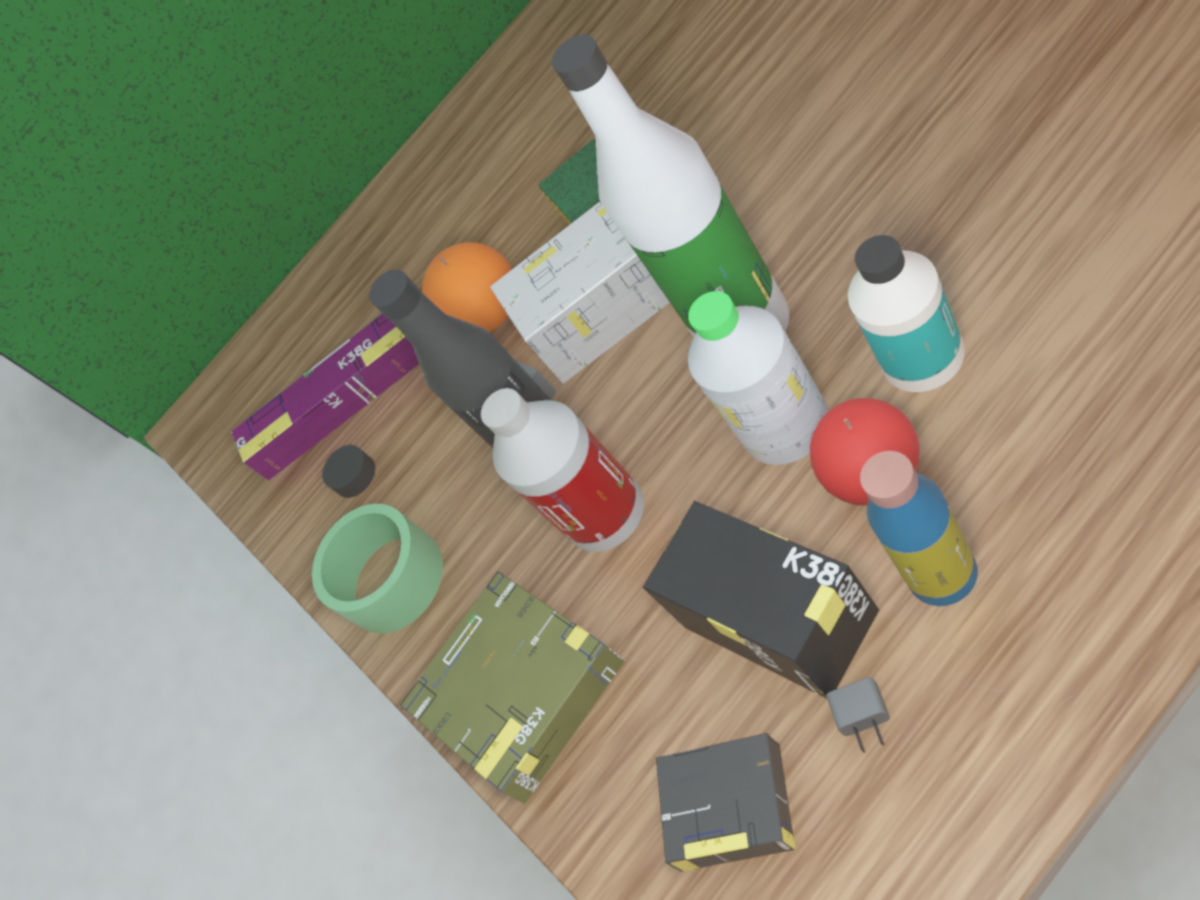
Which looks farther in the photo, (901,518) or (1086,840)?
(1086,840)

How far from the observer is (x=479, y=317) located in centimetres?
106.5

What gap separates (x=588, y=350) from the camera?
1.031 metres

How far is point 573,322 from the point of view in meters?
1.003

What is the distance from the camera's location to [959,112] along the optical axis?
0.998 meters

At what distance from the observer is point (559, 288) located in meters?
1.003

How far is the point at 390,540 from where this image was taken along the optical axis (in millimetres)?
1045

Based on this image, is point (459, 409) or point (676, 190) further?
point (459, 409)

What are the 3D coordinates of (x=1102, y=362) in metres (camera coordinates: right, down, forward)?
(0.338, -0.059, 0.842)

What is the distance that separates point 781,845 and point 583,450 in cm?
29.0

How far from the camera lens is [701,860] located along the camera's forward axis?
2.565 ft

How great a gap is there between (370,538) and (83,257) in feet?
1.325

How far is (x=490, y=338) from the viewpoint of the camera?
35.62 inches

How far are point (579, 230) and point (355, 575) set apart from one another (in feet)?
1.115

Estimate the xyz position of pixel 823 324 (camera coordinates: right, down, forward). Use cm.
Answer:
(17.1, -9.6, 95.8)

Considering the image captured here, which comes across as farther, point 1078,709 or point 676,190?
point 676,190

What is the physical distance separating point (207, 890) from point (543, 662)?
3.586 ft
